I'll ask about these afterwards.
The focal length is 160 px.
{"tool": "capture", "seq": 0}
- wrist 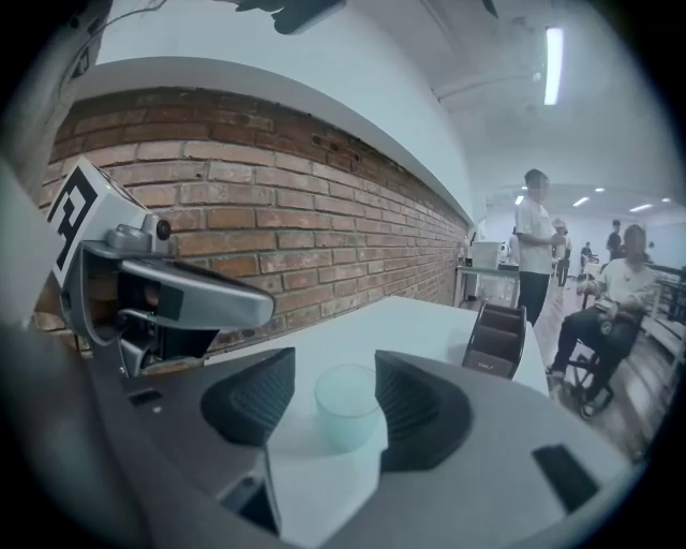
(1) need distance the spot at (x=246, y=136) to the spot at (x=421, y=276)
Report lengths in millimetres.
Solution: 1138 mm
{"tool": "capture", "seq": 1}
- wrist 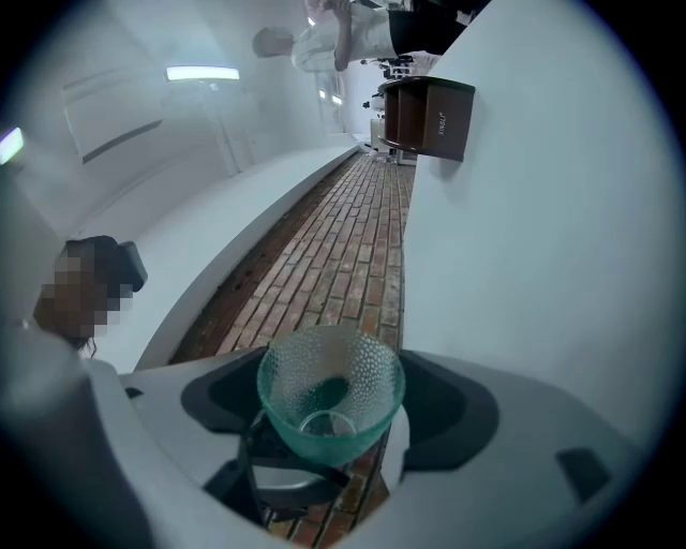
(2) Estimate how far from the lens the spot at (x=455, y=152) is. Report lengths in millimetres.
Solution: 147 mm
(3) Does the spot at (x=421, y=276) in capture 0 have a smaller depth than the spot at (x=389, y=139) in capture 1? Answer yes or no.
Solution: No
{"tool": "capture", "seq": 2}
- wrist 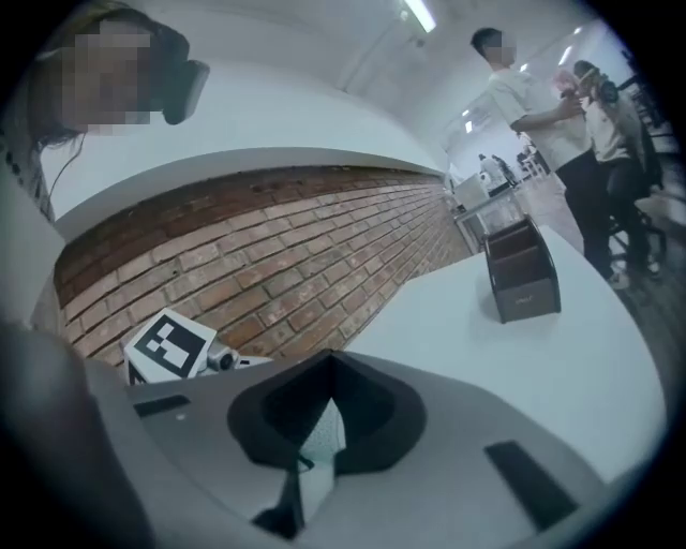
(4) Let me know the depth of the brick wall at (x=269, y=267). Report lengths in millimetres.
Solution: 447 mm
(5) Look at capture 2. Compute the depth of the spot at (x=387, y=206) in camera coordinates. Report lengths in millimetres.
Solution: 890 mm
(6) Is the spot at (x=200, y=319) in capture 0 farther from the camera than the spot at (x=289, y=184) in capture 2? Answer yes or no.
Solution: No
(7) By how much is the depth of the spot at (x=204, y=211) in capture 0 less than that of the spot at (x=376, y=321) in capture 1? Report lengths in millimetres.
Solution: 181 mm
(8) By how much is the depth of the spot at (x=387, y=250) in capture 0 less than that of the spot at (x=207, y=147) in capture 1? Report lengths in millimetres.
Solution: 534 mm
